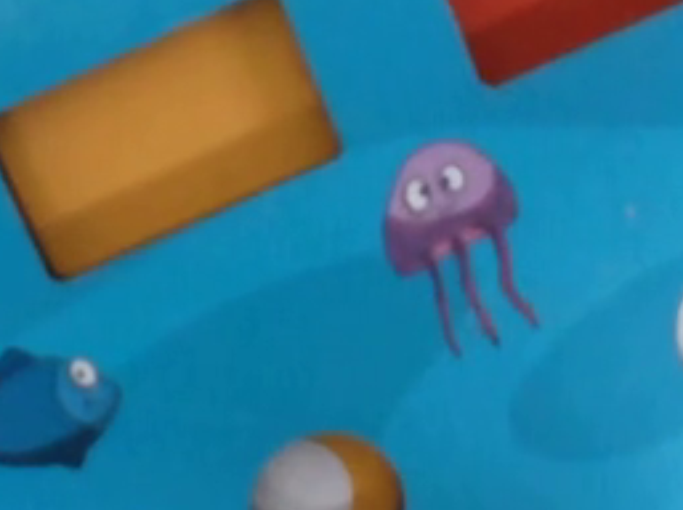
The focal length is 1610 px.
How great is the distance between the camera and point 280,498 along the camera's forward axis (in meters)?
0.130

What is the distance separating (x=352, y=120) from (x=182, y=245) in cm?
1.6

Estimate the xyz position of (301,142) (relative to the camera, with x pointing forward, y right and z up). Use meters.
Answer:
(0.125, -0.003, 0.009)

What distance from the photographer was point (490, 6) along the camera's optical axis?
0.125 metres

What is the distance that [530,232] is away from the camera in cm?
12.6

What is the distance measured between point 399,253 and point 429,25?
0.056 feet

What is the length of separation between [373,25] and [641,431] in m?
0.038

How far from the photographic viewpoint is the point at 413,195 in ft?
0.408

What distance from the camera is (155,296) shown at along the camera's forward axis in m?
0.123

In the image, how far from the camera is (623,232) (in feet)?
0.415

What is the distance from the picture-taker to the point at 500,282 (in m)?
0.126

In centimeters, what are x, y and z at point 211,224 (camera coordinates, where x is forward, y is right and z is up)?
(12.3, -1.0, 0.2)

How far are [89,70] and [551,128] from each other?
0.115 ft

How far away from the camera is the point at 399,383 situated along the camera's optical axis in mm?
126

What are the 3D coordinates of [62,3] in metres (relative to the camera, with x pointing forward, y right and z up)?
(0.120, -0.021, 0.019)

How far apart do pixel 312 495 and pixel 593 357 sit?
0.025 m

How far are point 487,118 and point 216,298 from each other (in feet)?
0.080

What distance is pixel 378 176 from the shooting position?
0.124 meters
